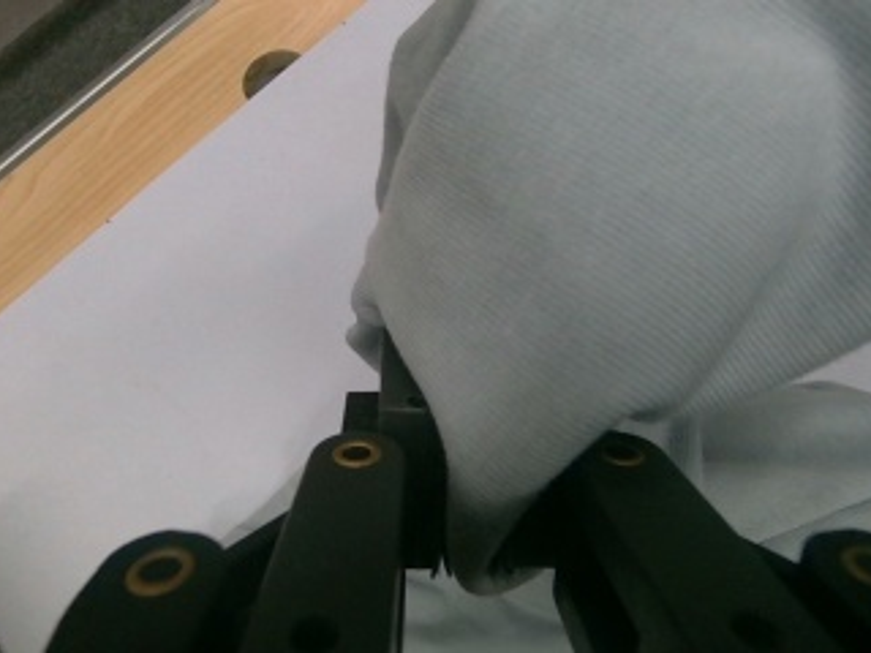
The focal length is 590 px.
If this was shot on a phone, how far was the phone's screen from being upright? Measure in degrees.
75°.
